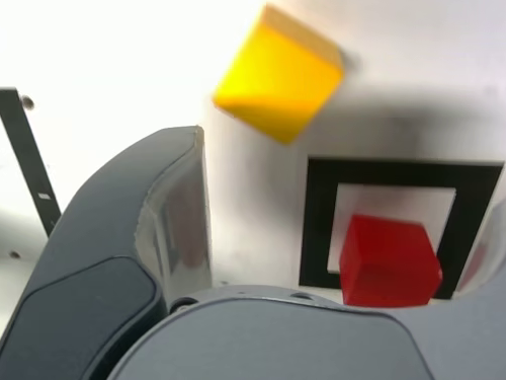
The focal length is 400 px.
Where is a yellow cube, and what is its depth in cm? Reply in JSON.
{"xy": [285, 72], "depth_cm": 15.7}
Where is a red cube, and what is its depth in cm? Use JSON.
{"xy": [389, 262], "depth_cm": 20.2}
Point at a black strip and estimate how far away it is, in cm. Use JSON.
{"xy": [6, 97], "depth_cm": 24.2}
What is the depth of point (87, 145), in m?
0.249
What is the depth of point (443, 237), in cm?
23.1
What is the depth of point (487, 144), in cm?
19.6
